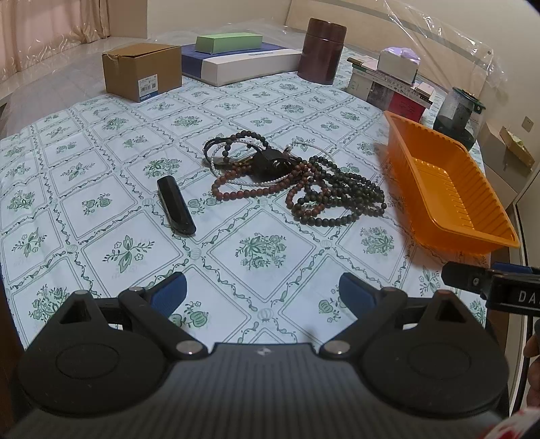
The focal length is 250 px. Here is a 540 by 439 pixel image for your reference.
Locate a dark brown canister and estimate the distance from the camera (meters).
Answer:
(322,50), 0.562 meters

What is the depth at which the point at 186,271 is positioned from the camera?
0.699ft

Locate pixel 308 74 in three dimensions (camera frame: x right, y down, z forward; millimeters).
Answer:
(126, -387, 616)

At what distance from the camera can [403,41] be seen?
117.5cm

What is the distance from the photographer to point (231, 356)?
0.057 meters

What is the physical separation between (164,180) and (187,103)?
25.6 cm

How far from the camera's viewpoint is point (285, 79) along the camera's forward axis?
1.942 ft

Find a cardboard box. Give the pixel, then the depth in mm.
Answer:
(141, 76), 396 mm

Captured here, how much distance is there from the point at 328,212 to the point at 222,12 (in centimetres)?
156.1

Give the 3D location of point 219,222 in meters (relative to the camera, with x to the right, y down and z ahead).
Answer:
(-0.045, 0.008, 0.256)

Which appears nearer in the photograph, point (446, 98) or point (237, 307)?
point (237, 307)

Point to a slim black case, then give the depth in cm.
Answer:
(175, 205), 24.0 cm

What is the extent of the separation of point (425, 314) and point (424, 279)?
0.218m

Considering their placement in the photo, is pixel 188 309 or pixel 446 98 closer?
pixel 188 309

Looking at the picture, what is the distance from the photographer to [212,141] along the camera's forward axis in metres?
0.301

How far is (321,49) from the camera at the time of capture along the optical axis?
1.836 ft

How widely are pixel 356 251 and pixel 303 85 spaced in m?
0.490

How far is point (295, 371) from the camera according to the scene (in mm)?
51

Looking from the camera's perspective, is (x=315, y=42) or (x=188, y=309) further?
(x=315, y=42)

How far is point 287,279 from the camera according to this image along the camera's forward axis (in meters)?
0.220
